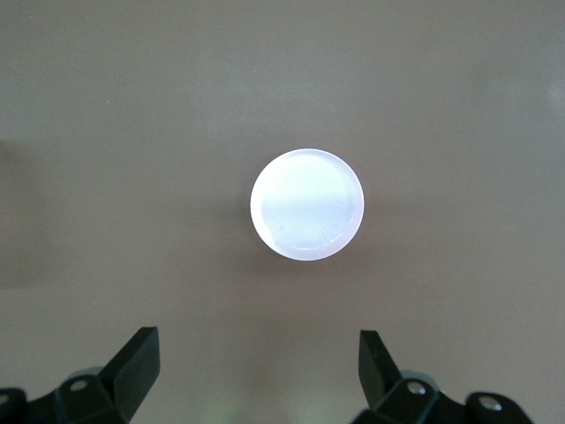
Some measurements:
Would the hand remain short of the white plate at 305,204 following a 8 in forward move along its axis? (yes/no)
Yes
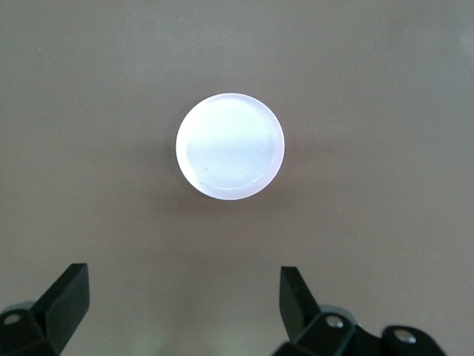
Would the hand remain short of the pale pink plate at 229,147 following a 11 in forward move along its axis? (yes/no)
Yes
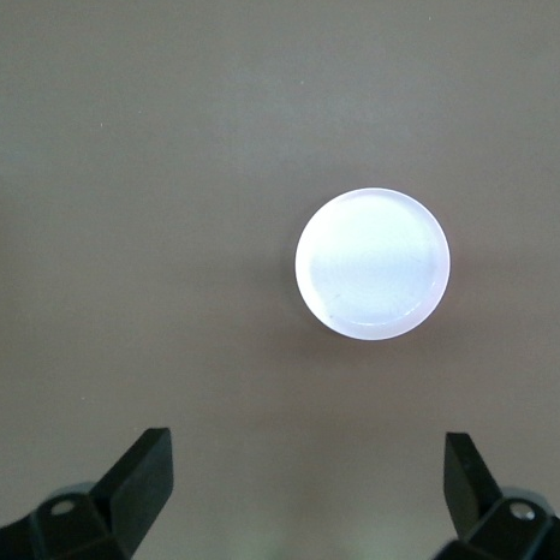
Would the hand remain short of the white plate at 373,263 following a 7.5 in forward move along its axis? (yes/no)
Yes
